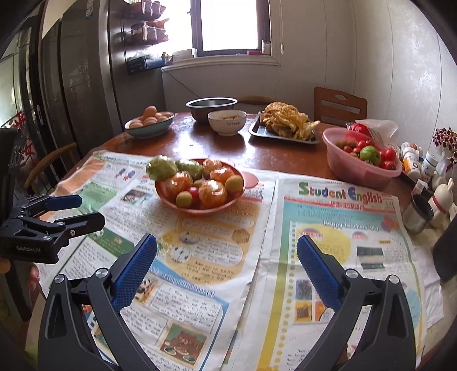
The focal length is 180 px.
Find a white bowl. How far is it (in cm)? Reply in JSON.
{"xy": [227, 123], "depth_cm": 44.8}
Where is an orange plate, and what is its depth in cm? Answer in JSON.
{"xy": [159, 184], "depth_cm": 28.2}
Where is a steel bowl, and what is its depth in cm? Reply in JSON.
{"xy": [200, 107], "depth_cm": 53.6}
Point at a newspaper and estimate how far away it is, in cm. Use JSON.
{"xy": [183, 314], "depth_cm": 14.2}
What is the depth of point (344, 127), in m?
0.97
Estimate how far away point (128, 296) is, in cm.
6.5
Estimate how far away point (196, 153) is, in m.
0.41
